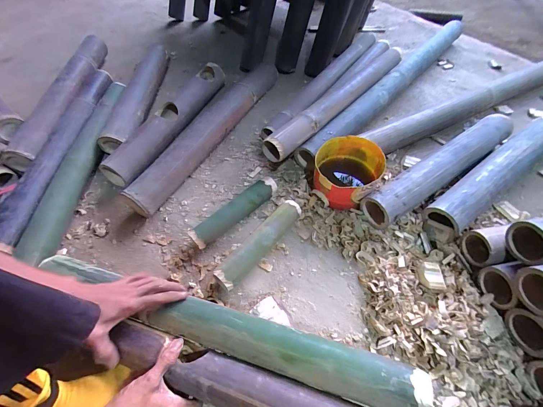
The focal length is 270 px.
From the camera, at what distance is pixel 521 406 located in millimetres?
408

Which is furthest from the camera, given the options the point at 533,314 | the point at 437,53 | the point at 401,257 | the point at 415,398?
the point at 437,53

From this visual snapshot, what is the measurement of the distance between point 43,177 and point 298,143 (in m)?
0.592

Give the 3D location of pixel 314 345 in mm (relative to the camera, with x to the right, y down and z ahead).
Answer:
(58, 194, 365)

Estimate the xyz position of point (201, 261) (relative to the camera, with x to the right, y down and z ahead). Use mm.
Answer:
(-147, 123, 564)

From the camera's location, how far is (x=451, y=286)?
20.02 inches

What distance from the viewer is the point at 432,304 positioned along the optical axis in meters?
0.497

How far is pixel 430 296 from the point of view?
1.653 ft

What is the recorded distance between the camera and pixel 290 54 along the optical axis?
855 mm

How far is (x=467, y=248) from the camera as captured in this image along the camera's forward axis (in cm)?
53.9

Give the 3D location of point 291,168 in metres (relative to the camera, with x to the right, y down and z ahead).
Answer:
(0.054, -0.093, 0.706)

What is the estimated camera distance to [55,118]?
72.3cm

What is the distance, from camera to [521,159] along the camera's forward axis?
1.920 feet

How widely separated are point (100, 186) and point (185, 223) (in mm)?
263

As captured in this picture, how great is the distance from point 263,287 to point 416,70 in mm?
743

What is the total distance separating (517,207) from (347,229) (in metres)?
0.401

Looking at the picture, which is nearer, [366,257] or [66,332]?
[66,332]

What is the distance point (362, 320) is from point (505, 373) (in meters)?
0.222

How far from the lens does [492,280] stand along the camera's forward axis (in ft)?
1.565

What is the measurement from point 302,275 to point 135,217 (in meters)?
0.408

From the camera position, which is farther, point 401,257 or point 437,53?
point 437,53

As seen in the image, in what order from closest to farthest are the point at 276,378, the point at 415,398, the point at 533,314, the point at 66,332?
1. the point at 66,332
2. the point at 415,398
3. the point at 276,378
4. the point at 533,314

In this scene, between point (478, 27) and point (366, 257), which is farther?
point (478, 27)
